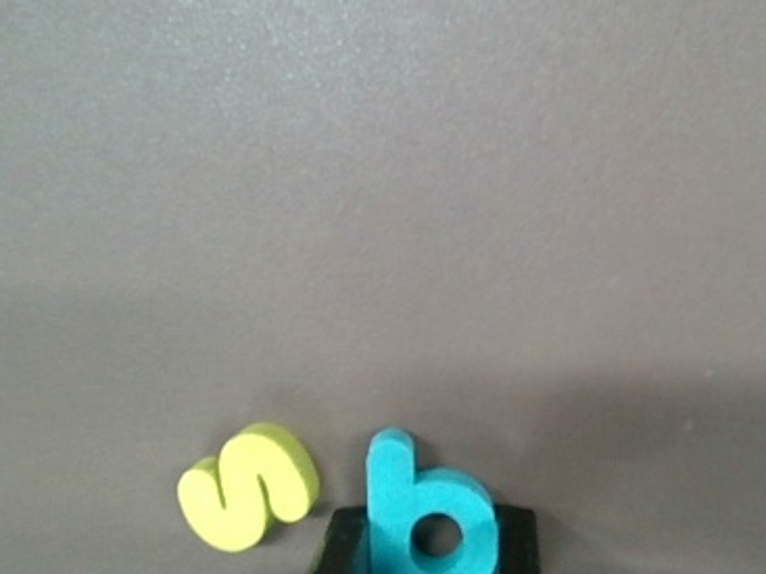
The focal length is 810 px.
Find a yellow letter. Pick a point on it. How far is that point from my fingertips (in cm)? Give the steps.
Where the fingertips would meet: pixel (438, 560), depth ≈ 16.4 cm
Yellow letter: pixel (266, 470), depth ≈ 15.3 cm
Forward = object depth − fingertip depth = 15.3 − 16.4 = -1.1 cm
Right of the fingertips ≈ -3.2 cm
Down from the fingertips ≈ -2.1 cm
Distance = √(forward² + right² + down²) = √((-1.1)² + (-3.2)² + (-2.1)²) = 4.0 cm
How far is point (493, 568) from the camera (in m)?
0.145
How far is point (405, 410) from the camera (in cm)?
15.8
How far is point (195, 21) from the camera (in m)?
0.157
